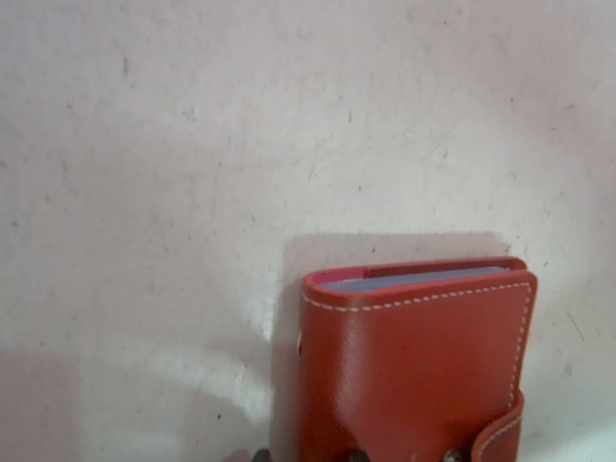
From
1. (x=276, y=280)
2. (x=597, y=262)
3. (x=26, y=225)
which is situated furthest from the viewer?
(x=597, y=262)

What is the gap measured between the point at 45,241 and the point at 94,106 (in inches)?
1.00

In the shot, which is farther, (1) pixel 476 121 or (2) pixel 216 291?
(1) pixel 476 121

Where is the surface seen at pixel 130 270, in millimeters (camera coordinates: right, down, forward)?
(-37, 8, 78)

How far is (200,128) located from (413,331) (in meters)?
0.065

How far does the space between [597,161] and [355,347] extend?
0.385ft

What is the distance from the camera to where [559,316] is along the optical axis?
5.66 inches

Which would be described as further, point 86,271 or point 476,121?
point 476,121

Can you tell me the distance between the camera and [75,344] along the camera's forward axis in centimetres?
7.6

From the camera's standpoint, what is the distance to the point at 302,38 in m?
0.086

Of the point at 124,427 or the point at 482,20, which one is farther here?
the point at 482,20

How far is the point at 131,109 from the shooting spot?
75mm

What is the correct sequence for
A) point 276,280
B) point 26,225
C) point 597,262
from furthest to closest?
point 597,262 > point 276,280 > point 26,225

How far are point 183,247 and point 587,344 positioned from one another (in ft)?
0.549

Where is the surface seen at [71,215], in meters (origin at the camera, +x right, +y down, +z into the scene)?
(-0.045, -0.002, 0.073)

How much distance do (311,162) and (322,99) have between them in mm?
13

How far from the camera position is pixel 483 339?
0.102 m

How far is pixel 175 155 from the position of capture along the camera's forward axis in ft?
0.259

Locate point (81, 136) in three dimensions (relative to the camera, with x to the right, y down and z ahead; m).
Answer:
(-0.042, -0.016, 0.072)

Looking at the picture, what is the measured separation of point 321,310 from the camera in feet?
0.274

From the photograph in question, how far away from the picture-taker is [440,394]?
3.91 inches

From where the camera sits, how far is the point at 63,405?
0.077 meters

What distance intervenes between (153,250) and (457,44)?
9.1 centimetres
